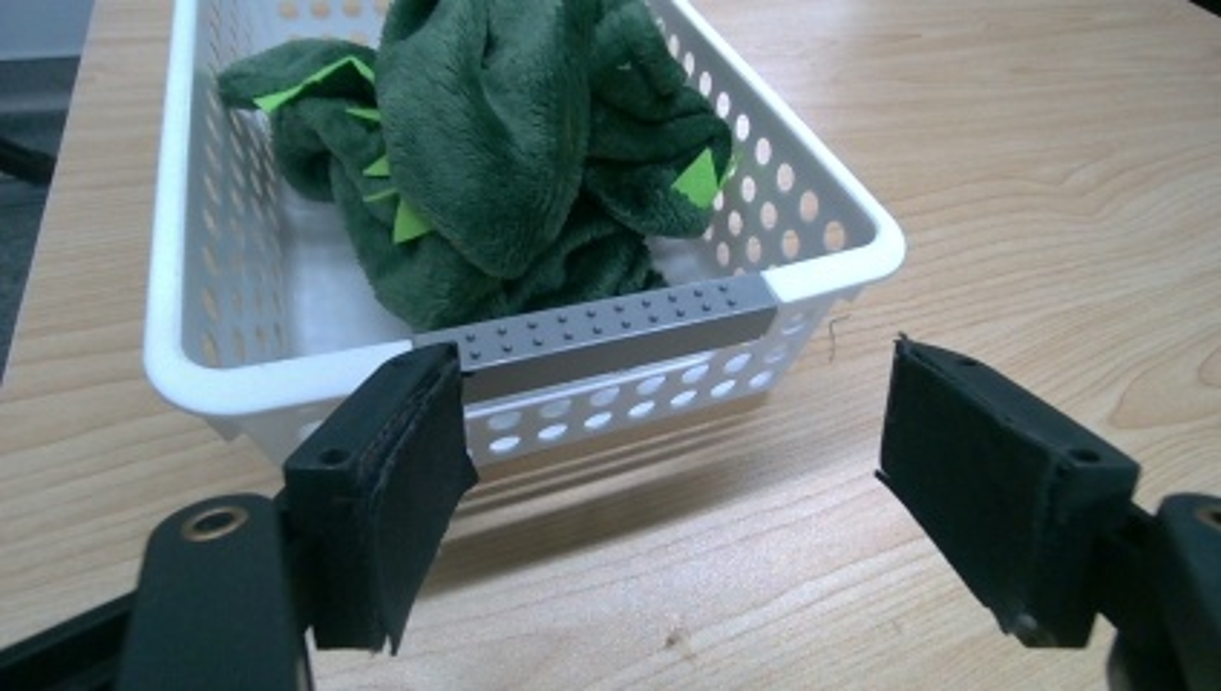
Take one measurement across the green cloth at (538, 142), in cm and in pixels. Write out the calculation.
True size ≈ 15.6 cm
Endpoints: (295, 186), (709, 112)
Size in pixels = √((709 − 295)² + (186 − 112)²) = 421 px
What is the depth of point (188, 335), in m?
0.12
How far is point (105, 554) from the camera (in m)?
0.16
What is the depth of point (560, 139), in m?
0.14
